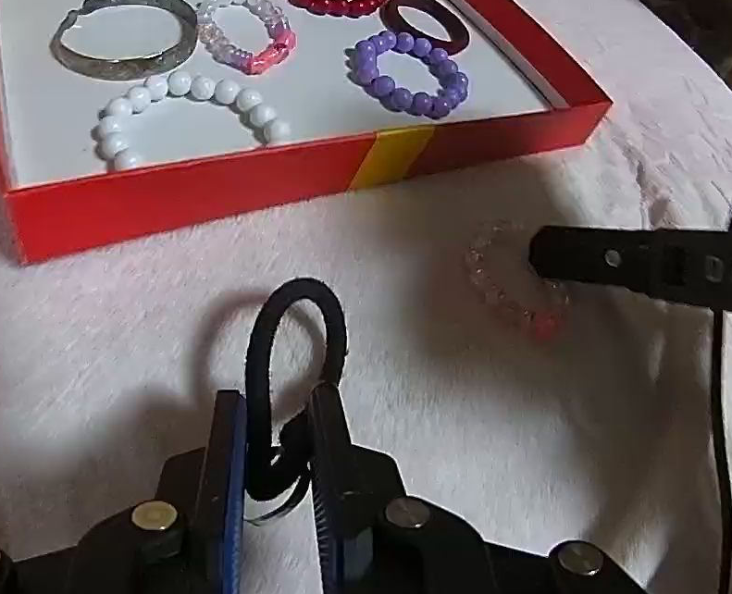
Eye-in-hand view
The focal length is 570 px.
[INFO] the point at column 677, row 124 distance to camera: 35.5 cm
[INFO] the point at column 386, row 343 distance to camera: 17.4 cm
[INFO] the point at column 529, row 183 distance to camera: 23.8 cm
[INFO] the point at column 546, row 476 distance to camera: 16.7 cm
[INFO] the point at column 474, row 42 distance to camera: 29.3 cm
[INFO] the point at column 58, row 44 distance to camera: 19.1 cm
